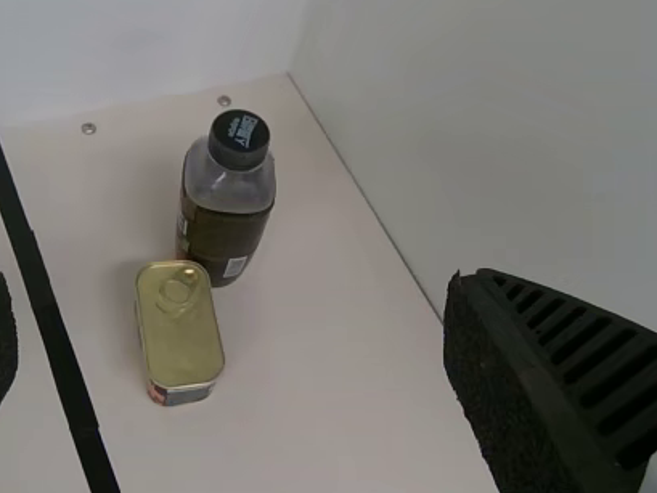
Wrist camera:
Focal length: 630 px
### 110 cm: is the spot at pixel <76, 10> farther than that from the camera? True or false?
false

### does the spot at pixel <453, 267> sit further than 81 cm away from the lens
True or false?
false

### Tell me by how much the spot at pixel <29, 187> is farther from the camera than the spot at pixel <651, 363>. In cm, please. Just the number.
44.5

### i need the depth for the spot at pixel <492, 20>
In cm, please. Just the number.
44.2

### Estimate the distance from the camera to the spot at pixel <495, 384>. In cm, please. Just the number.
9.3

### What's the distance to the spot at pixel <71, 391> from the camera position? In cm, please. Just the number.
45.0

